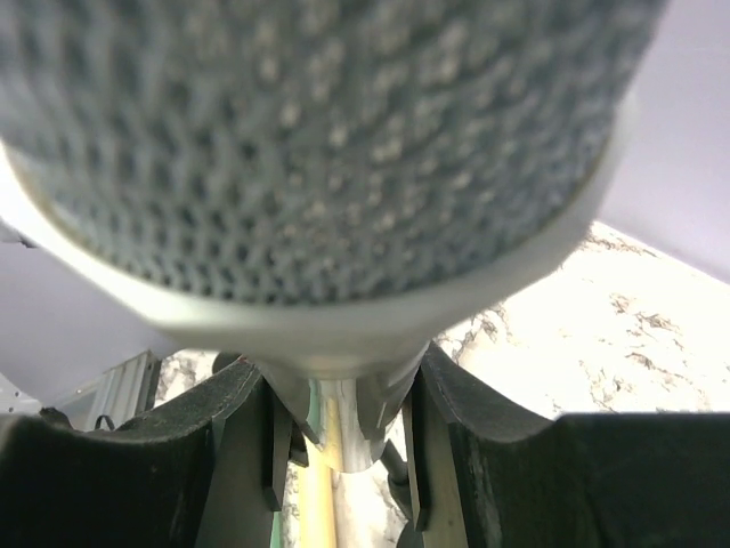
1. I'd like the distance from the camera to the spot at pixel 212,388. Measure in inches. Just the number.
3.6
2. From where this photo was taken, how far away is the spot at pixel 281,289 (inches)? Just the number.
2.4
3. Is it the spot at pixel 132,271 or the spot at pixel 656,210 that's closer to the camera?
spot at pixel 132,271
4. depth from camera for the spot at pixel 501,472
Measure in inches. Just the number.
1.8
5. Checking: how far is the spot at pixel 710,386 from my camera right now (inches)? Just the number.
15.5
